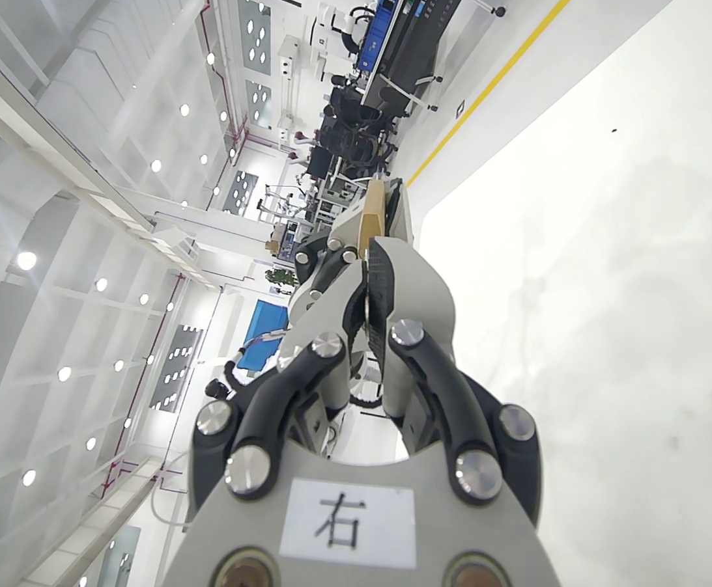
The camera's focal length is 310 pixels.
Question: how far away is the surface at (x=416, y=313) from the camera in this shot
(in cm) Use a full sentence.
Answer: Seen from the camera, the surface at (x=416, y=313) lies at a depth of 11.2 cm.

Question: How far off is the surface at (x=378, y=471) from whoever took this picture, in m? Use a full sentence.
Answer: The camera is separated from the surface at (x=378, y=471) by 0.074 m.

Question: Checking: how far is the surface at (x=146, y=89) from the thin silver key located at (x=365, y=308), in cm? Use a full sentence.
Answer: Between the surface at (x=146, y=89) and the thin silver key located at (x=365, y=308), the distance is 616.0 cm.

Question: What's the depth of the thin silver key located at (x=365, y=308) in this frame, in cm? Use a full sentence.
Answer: The thin silver key located at (x=365, y=308) is at a depth of 13.3 cm.

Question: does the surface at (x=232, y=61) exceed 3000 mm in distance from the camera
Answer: yes

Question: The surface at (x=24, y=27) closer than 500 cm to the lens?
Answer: yes

